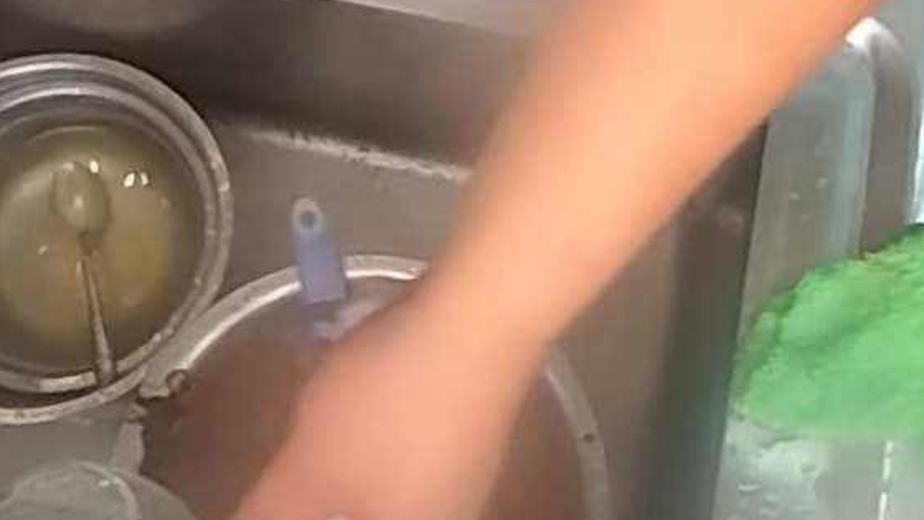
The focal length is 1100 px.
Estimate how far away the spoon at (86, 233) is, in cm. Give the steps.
Edge pixels: (71, 159), (109, 385)
Physical span across the view: about 14.4 cm
Span in the image = sqrt((109 - 71)^2 + (385 - 159)^2) = 229 px
Distance from the camera = focal length * physical span / span in the image = 1100 * 14.4 / 229 = 69.2 cm
